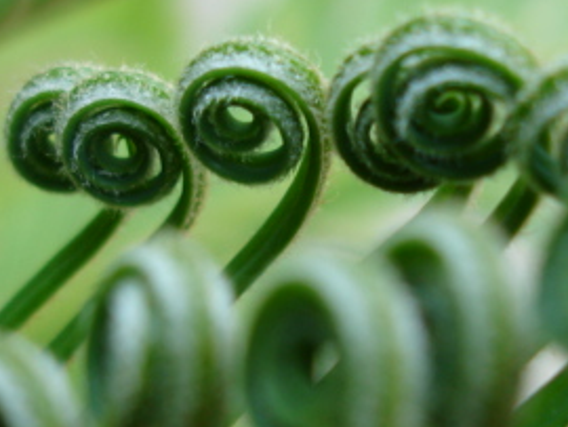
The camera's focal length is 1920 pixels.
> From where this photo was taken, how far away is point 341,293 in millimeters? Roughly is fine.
101
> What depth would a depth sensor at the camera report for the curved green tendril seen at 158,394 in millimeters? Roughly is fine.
107
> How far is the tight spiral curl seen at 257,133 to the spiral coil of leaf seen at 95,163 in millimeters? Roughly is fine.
12
